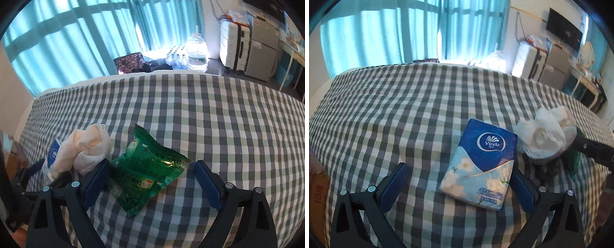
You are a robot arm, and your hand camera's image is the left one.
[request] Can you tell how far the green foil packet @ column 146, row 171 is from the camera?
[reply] 10.6 centimeters
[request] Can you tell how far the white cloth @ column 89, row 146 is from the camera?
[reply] 10.5 centimeters
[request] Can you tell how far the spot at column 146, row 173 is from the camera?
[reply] 10.6 centimeters
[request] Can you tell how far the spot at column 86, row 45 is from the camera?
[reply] 63.5 centimeters
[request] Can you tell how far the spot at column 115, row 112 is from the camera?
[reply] 17.5 centimeters
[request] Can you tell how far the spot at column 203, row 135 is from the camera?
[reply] 13.2 centimeters
